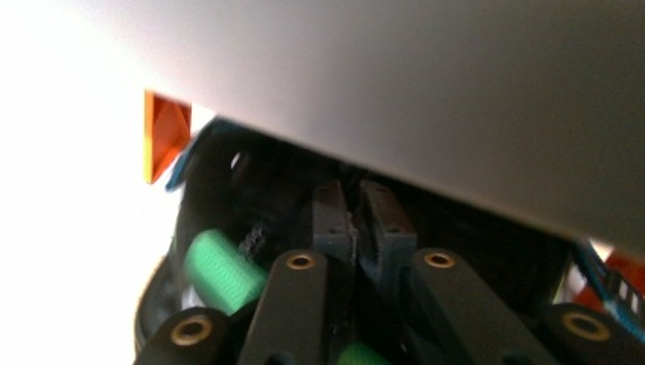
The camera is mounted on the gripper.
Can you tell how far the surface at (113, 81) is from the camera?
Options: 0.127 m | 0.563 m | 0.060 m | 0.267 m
0.267 m

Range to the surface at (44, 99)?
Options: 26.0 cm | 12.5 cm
26.0 cm

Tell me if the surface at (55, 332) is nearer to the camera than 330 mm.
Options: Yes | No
Yes

